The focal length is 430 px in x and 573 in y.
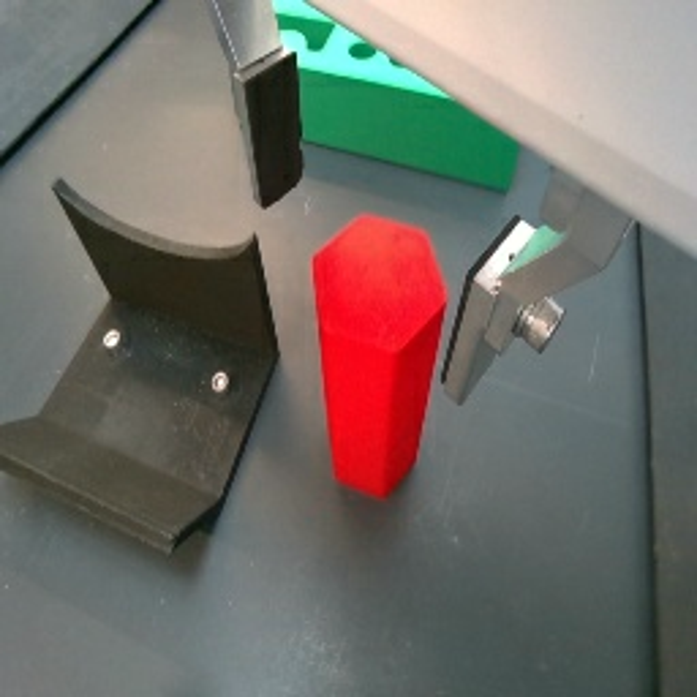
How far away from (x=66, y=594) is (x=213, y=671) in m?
0.080

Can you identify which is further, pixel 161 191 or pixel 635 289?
pixel 161 191

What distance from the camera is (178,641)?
19.5 cm

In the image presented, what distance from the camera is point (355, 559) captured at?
0.682 feet

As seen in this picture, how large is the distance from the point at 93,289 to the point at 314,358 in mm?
162

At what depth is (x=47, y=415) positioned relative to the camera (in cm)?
24.1

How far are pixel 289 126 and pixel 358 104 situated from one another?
0.592 feet

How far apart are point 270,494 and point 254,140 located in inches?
5.31

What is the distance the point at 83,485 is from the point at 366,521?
0.134 meters

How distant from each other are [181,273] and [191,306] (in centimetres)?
2.1

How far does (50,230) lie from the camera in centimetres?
32.1

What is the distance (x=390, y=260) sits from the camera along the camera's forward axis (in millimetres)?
157

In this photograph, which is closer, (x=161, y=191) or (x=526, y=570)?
(x=526, y=570)

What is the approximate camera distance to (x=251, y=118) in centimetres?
14.8

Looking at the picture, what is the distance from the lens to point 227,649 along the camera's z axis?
193mm

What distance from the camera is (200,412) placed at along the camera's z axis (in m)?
0.239

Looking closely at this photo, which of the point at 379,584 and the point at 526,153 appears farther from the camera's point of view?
the point at 526,153

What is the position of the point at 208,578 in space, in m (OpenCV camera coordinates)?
(-0.065, 0.084, 0.207)

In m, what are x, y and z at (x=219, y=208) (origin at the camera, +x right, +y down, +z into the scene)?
(-0.093, -0.081, 0.325)

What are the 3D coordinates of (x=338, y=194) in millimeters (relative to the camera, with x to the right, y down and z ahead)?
(-1, -89, 326)

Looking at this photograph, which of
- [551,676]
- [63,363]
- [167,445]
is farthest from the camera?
[63,363]

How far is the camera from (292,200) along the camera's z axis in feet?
1.069

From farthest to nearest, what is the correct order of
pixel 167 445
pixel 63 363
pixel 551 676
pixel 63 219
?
pixel 63 219
pixel 63 363
pixel 167 445
pixel 551 676
